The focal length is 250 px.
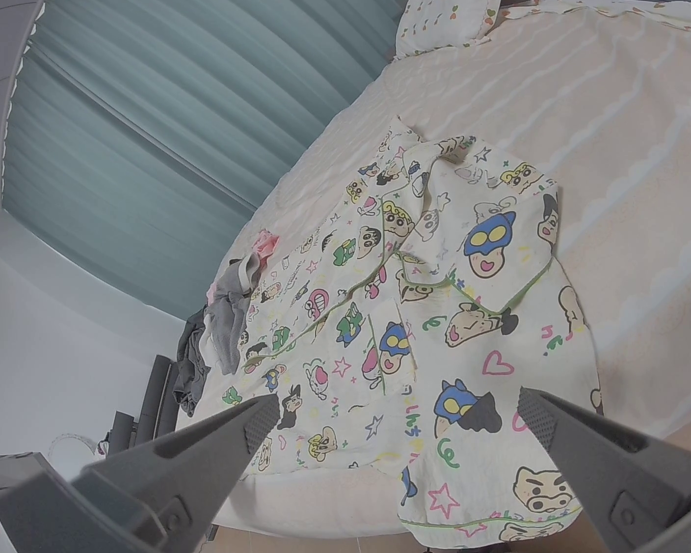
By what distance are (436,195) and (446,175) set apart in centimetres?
2.8

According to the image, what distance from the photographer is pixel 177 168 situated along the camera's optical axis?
152.9 cm

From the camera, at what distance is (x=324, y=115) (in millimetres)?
1418

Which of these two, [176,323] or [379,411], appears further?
[176,323]

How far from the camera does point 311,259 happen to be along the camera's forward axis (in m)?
0.475

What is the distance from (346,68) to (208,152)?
1015 millimetres

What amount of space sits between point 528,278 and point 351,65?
1.649 meters

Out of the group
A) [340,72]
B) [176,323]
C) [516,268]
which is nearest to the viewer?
[516,268]

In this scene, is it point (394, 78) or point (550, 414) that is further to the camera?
point (394, 78)

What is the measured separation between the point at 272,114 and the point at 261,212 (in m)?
0.642

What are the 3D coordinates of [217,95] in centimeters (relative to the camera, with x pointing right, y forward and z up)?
(-81.2, 126.8, 105.7)

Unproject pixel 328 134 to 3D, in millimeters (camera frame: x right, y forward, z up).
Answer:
(-98, 1086, 650)

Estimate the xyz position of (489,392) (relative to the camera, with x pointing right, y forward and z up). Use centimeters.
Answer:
(9.2, 14.2, -7.8)

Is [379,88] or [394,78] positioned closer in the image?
[394,78]

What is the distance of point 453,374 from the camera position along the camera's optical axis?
168 mm

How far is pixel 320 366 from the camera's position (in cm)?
31.4

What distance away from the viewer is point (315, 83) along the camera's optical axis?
1289 mm

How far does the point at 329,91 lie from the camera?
52.18 inches

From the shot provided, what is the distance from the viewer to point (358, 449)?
211 millimetres

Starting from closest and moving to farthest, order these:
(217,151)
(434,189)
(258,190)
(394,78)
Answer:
(434,189)
(394,78)
(217,151)
(258,190)

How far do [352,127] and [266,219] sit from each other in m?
0.545

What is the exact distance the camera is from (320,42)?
1.130m

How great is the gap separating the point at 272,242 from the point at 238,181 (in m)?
1.165
